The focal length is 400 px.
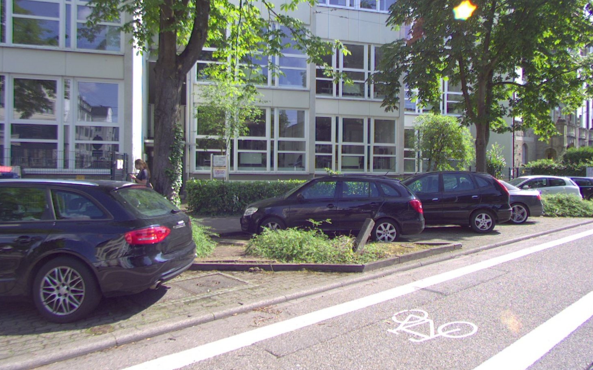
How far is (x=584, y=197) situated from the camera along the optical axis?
693 inches

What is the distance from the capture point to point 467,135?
75.9 feet

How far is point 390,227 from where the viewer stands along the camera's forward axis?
8.67 meters

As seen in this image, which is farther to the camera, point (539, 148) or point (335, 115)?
point (539, 148)

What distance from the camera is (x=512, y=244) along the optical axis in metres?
9.04

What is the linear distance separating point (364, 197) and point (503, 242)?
3271 mm

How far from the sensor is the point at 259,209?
8.99 m

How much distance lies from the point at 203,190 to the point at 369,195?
6054 millimetres

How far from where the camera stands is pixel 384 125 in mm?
23052

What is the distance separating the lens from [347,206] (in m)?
8.71

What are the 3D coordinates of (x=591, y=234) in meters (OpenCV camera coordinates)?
(7.58, 1.20, 10.66)

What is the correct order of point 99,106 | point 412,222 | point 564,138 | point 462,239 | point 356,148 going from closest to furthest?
point 412,222 < point 462,239 < point 99,106 < point 356,148 < point 564,138

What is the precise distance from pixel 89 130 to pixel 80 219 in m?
9.66

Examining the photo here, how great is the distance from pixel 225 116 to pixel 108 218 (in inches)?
536

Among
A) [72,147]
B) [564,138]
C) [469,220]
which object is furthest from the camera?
[564,138]

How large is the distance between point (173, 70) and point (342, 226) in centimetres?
458

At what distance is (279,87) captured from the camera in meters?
17.9

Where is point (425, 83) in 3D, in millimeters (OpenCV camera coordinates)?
(5617, -4282, 17576)

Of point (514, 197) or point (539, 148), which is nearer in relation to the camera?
point (514, 197)

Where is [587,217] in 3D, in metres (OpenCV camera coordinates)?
(10.08, 1.06, 14.34)

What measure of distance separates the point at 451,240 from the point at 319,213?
3.09 m

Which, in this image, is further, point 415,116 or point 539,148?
point 539,148

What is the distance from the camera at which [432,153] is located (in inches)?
903
